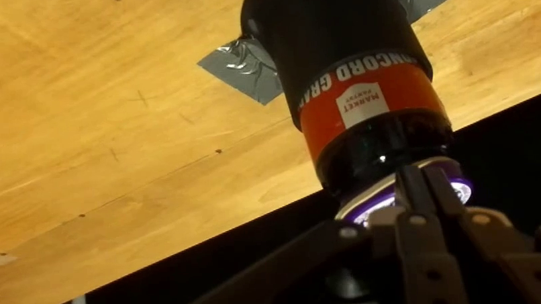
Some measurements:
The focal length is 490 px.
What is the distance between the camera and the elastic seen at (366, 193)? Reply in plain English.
Estimated at 20.8 cm.
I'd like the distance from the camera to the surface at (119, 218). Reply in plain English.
I'd estimate 47.8 cm.
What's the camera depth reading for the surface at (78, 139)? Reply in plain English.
35.7 cm.
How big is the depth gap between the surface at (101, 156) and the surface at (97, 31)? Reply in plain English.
10.7 cm, approximately.
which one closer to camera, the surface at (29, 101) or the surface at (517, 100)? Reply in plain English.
The surface at (29, 101) sits closer.
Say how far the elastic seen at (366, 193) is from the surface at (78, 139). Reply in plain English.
Close to 22.9 cm.
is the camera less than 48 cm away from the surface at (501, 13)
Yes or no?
Yes
